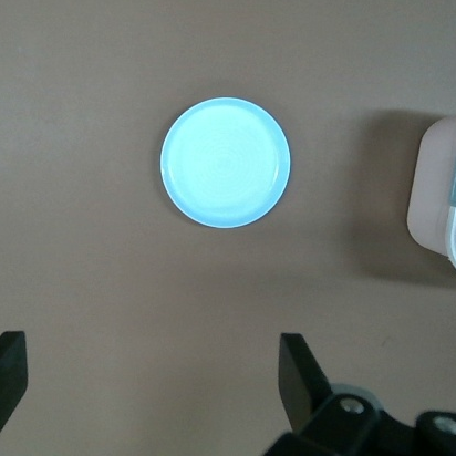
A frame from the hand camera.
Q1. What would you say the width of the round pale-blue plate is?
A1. 19cm

